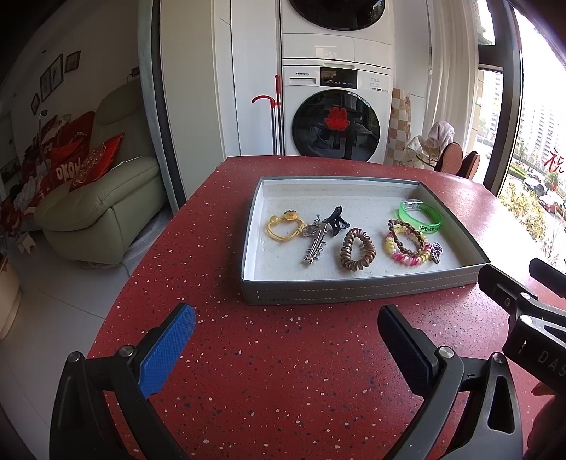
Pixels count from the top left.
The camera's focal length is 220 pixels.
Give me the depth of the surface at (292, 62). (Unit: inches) It's 33.3 inches away.
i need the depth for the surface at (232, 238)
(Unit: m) About 0.287 meters from the camera.
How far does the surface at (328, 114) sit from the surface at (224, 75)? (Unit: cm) 58.3 centimeters
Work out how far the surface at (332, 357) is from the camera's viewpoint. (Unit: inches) Depth: 6.4 inches.
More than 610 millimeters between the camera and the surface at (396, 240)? Nope
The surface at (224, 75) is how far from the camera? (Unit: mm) It's 783 millimeters away.
